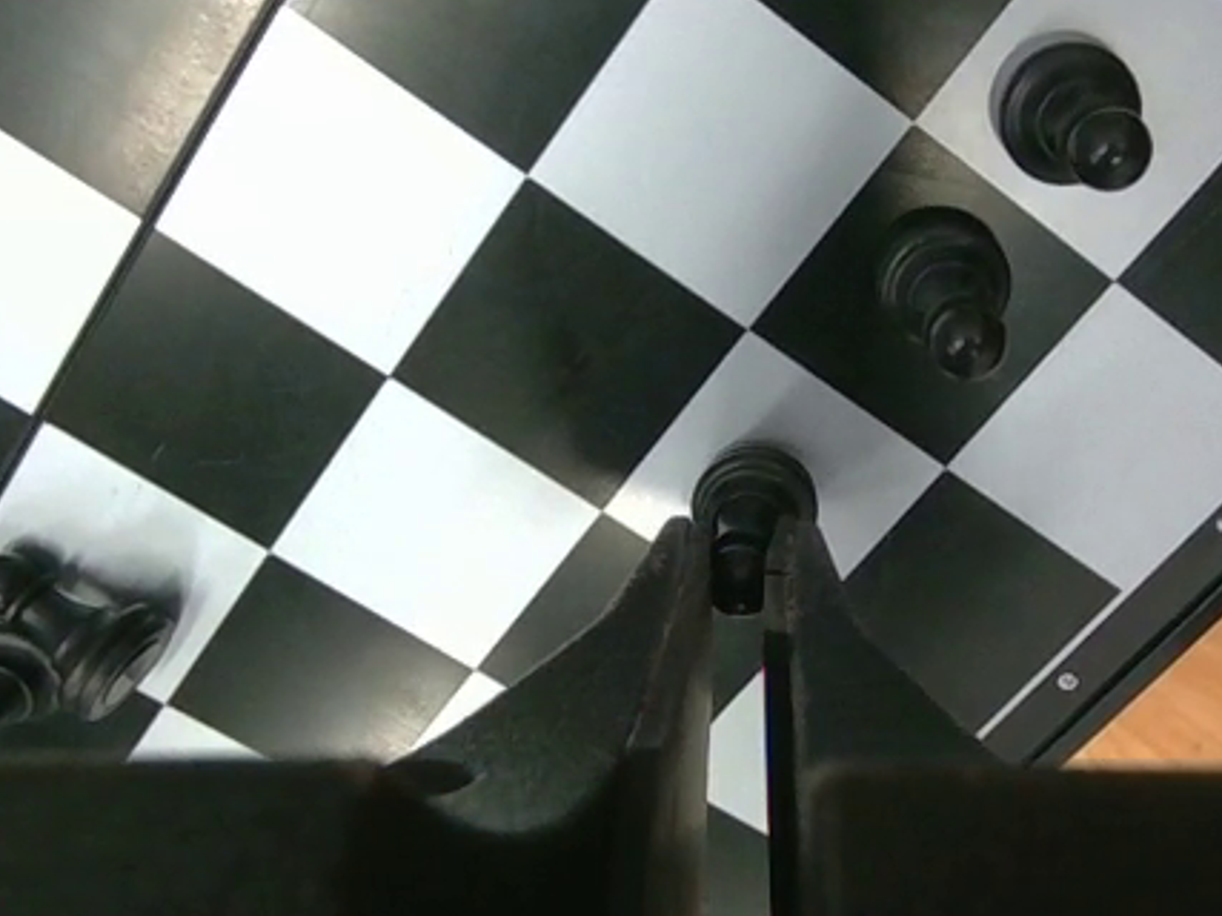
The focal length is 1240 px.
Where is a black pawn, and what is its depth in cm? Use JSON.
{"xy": [945, 264], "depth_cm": 13.8}
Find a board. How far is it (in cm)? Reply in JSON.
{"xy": [287, 104], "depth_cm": 13.7}
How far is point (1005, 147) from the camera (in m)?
0.140
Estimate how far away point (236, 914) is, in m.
0.031
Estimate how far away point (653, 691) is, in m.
0.090
